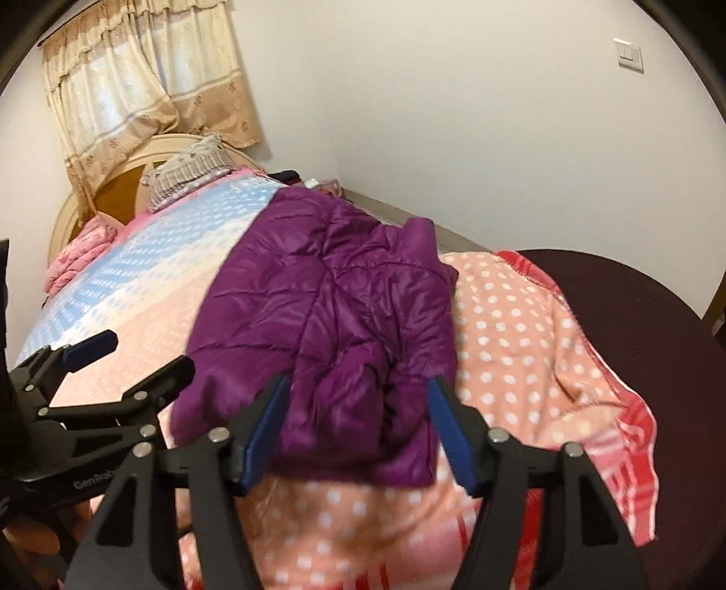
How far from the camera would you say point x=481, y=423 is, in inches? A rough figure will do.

Estimated at 3 in.

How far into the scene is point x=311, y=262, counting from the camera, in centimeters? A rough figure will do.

It's 21 cm away.

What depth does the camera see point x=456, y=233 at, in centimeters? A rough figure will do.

Somewhere near 129 cm.

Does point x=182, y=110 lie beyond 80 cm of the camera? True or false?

True

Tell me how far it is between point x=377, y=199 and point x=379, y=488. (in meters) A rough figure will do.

I get 1.85 m.

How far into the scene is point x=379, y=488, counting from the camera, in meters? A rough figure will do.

That's 0.14 m.

